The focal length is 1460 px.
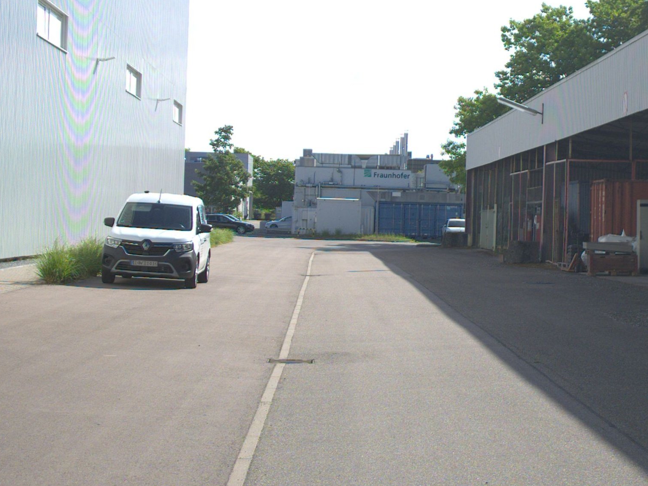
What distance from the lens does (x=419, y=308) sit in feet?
79.0

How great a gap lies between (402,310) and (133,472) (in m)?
15.2

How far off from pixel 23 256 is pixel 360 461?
2589cm

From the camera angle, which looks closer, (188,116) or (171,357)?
(171,357)

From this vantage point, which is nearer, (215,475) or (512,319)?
(215,475)

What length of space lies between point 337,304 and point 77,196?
666 inches

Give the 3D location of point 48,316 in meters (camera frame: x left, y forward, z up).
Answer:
(3.65, 19.49, -0.97)

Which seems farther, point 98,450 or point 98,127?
point 98,127

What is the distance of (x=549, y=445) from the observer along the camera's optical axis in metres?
9.66

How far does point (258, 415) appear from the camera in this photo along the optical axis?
11.4 meters

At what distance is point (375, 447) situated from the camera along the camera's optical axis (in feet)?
31.9

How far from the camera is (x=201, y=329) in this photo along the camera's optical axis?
1914 cm

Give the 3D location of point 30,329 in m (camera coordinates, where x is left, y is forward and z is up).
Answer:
(3.50, 17.57, -1.02)

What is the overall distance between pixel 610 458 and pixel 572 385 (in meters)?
4.04

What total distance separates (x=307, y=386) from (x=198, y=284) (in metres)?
14.8

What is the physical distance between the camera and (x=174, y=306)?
74.8ft

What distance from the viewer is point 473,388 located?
42.9ft

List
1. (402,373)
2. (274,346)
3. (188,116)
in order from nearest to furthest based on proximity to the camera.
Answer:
(402,373) → (274,346) → (188,116)

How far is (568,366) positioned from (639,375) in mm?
1052

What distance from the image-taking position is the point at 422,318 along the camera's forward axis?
71.1 ft

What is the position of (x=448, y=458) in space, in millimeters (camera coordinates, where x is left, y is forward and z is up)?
(-787, 9258, -1352)

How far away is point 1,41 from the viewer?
1230 inches

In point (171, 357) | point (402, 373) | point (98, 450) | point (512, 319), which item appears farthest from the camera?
point (512, 319)
